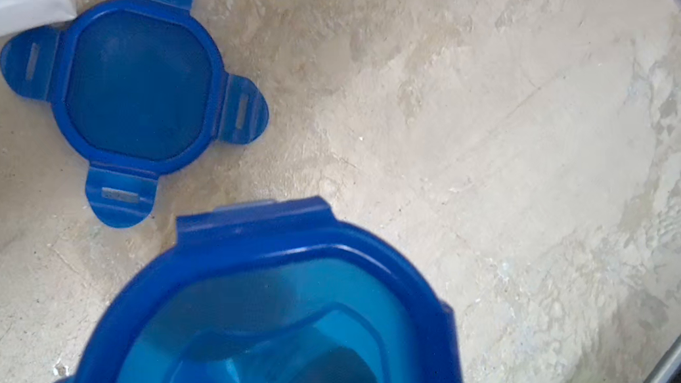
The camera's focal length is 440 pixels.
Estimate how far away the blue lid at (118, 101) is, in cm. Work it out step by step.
True size ≈ 8.5 cm
Opposite edges: (65, 137), (211, 39)
Apparent size = √((211 − 65)² + (137 − 39)²) = 176 px
Distance from the camera = focal length × true size / apparent size = 440 × 8.5 / 176 = 21.2 cm
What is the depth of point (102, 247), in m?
0.22
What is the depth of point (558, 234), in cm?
27.6
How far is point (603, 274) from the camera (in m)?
0.28
